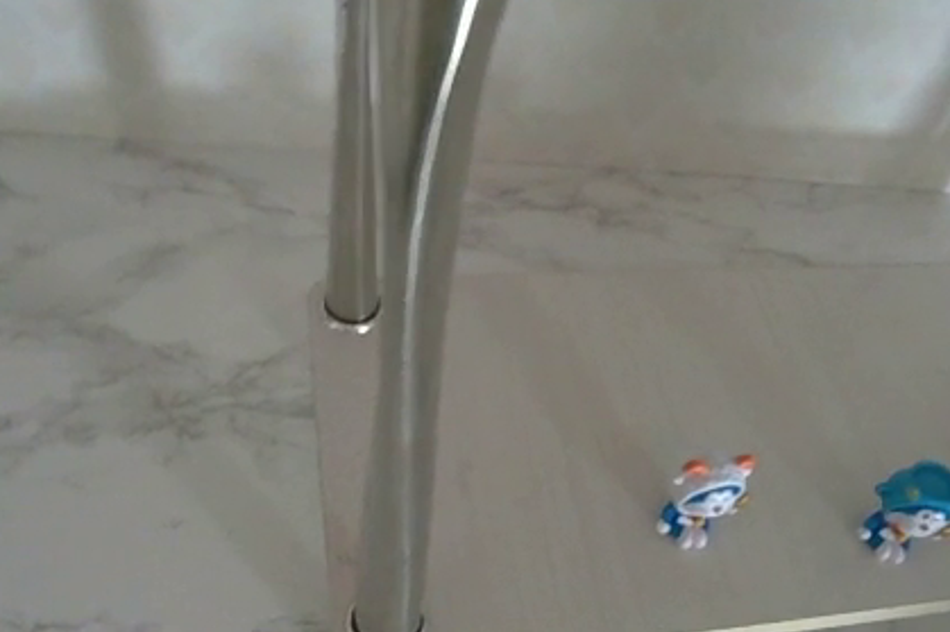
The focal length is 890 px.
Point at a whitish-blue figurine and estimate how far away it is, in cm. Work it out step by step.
Location: (921, 499)
Endpoints: (892, 477), (926, 538)
Span in the image = sqrt((926 - 892)^2 + (538 - 477)^2) = 70 px
Physical span ≈ 2.9 cm
Distance = focal length * physical span / span in the image = 890 * 2.9 / 70 = 36.9 cm
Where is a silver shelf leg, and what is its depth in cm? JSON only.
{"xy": [422, 12], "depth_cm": 12.7}
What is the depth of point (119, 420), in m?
0.448
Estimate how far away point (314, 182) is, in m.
0.569
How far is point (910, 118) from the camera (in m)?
0.606
